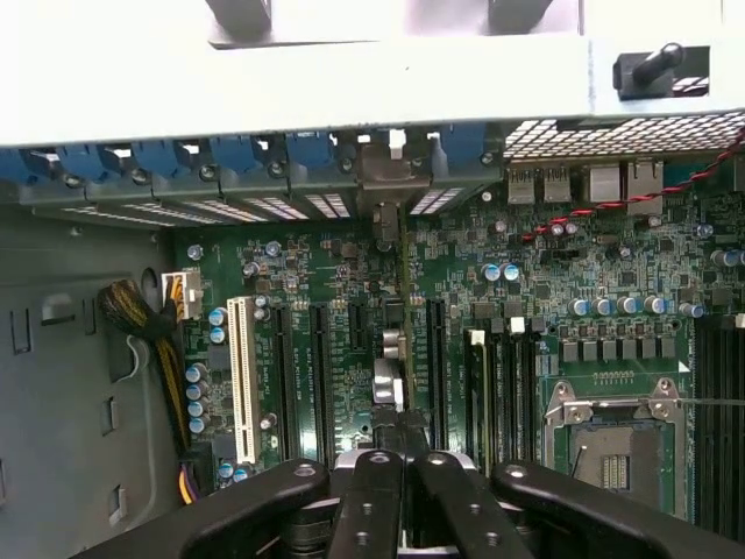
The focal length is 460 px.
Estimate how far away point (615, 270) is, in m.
0.242
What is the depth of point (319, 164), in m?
0.130
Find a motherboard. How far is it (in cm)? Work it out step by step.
Position in the image: (541, 346)
Endpoints: (186, 362), (696, 345)
Size in the image = sqrt((696 - 186)**2 + (362 - 345)**2) = 510 px
True size ~ 27.6 cm
Depth = focal length * true size / size in the image = 460 * 27.6 / 510 = 24.9 cm
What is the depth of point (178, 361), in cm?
23.7
